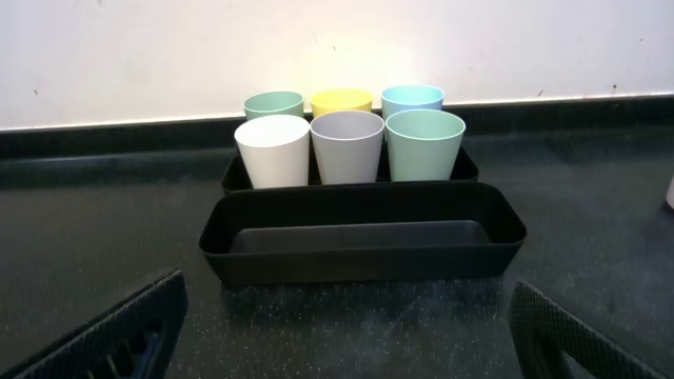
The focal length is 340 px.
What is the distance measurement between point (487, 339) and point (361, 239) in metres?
0.136

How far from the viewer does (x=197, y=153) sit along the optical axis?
51.9 centimetres

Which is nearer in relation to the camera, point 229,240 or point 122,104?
point 229,240

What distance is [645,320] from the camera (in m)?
0.240

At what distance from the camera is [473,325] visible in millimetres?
244

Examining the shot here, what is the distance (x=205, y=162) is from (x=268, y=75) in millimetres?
152

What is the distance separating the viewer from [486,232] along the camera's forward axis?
32.4cm

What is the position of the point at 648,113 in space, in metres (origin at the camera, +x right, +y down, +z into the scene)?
(0.437, -0.106, 0.464)

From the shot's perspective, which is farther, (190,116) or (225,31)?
(190,116)

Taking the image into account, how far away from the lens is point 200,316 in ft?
0.876

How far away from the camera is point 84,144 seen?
0.525m

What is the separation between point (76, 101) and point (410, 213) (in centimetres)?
50.5

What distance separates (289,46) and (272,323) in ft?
1.112

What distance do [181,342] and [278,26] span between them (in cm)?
37.0

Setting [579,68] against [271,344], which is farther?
[579,68]

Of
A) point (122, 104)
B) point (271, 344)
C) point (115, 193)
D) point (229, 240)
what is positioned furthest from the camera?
point (122, 104)

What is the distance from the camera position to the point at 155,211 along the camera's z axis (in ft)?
1.302

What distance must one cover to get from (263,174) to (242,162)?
0.231 ft

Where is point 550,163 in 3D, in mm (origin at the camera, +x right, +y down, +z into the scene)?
(273, -33, 419)

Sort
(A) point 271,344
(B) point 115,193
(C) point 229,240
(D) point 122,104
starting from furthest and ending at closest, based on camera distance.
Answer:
1. (D) point 122,104
2. (B) point 115,193
3. (C) point 229,240
4. (A) point 271,344

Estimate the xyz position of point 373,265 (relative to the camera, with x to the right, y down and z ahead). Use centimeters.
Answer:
(3.5, 6.0, 27.0)

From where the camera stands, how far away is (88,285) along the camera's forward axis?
0.303m

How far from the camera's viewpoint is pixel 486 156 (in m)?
0.442
